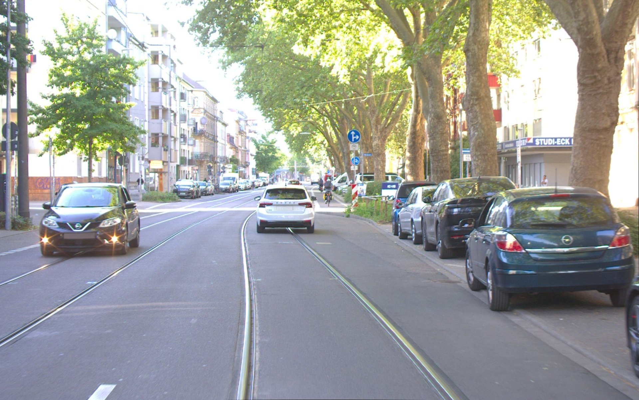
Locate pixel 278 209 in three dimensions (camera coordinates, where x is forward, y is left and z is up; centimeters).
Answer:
(3282, 113, -39)

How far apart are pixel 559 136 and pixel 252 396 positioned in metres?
69.7

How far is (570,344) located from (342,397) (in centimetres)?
366

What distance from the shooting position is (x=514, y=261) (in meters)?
13.1

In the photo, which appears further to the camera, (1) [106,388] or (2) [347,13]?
(2) [347,13]

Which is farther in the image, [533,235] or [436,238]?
[436,238]

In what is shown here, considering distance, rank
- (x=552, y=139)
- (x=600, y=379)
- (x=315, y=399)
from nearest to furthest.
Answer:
(x=315, y=399) < (x=600, y=379) < (x=552, y=139)

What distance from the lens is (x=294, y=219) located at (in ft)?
107

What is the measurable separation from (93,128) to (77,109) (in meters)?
1.45

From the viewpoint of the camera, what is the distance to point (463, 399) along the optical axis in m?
8.17

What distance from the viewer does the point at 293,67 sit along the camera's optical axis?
3038 inches

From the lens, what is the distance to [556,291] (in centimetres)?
1292

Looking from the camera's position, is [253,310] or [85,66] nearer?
[253,310]

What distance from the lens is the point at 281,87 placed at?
77098mm

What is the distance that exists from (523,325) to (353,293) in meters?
3.74

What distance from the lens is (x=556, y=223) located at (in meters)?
13.1

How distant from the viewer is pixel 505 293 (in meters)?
13.3

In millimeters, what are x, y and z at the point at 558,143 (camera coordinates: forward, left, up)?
(74084, -15697, 3379)

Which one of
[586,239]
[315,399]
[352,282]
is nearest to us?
[315,399]

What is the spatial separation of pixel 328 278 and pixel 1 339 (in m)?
7.52

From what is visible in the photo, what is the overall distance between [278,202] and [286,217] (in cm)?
50

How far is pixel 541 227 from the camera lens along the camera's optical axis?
13.1 m

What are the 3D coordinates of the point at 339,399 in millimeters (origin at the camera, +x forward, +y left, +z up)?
(8139, -159, -1440)
